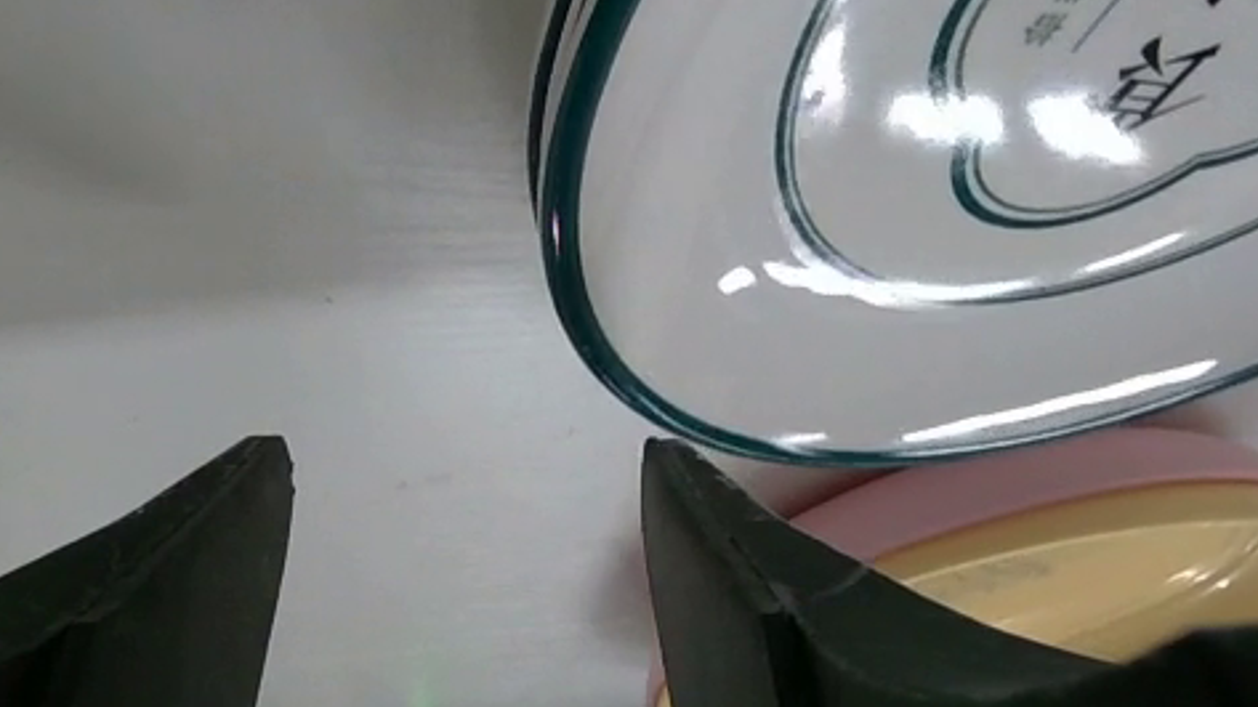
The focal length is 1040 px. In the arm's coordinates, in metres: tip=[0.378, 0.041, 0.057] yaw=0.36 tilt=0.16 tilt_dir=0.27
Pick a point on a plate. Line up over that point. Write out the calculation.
Plate: at (937, 97)
Going straight down, the gripper lands at: (425, 260)
Error right in the image ≈ 0.070 m
Error up in the image ≈ 0.037 m
Image right, in the arm's axes = (cos(yaw), sin(yaw)) = (cos(0.36), sin(0.36)) = (0.936, 0.352)
Image up, in the arm's axes = (-sin(yaw), cos(yaw)) = (-0.352, 0.936)
Move = error right × image right + error up × image up = 0.070 × (0.936, 0.352) + 0.037 × (-0.352, 0.936) = (0.052, 0.059) m
Goal = tip + move = (0.378, 0.041) + (0.052, 0.059) = (0.430, 0.100) m
Distance to move = √(0.052² + 0.059²) = 0.079 m
Lined up to begin with (within 0.02 m)? 0.079 ≥ 0.02, so no
